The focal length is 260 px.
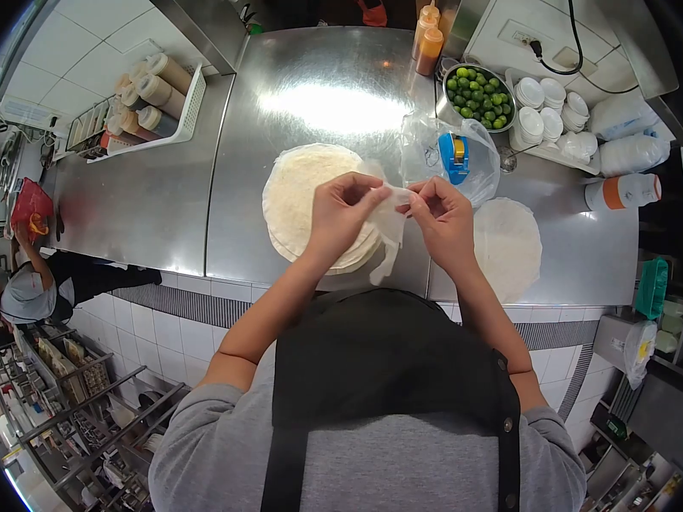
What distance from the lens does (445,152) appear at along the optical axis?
0.513m

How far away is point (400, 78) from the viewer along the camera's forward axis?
1.808ft

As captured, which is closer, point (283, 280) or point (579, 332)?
point (283, 280)

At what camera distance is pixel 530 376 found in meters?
0.291

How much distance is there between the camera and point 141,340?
1742 millimetres

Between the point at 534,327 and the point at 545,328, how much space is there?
0.383ft

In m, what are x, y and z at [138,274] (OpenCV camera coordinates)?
(-1.530, 0.139, 1.537)

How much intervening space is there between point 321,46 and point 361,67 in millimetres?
139

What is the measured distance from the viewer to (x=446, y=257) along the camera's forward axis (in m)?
0.296

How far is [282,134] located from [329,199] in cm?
37.5

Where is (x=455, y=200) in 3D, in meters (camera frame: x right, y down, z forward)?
(0.132, -0.065, 0.281)

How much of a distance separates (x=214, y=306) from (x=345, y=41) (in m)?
1.626

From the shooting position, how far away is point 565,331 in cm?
141.5

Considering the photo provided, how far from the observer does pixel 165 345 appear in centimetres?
168.4

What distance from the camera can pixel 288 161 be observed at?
54.8 cm

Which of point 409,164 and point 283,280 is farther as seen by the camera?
point 409,164

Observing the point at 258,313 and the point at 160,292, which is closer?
the point at 258,313

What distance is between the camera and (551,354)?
4.724 feet

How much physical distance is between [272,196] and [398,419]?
500 millimetres

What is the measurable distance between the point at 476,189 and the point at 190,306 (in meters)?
1.815

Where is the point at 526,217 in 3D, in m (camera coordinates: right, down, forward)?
(0.460, -0.097, 0.532)

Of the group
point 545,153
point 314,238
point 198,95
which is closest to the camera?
point 314,238

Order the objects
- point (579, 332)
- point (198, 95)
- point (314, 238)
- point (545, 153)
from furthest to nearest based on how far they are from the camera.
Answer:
point (579, 332), point (198, 95), point (545, 153), point (314, 238)
